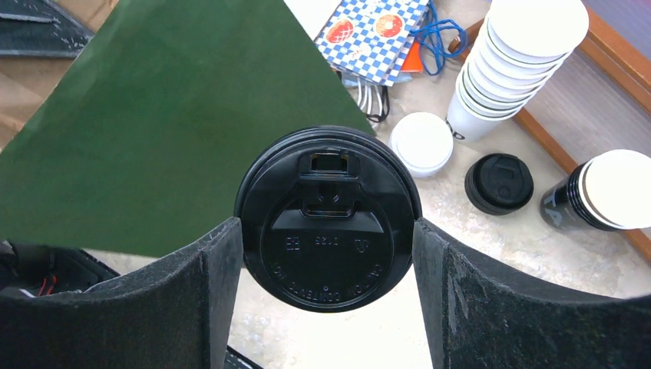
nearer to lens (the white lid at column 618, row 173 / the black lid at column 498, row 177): the white lid
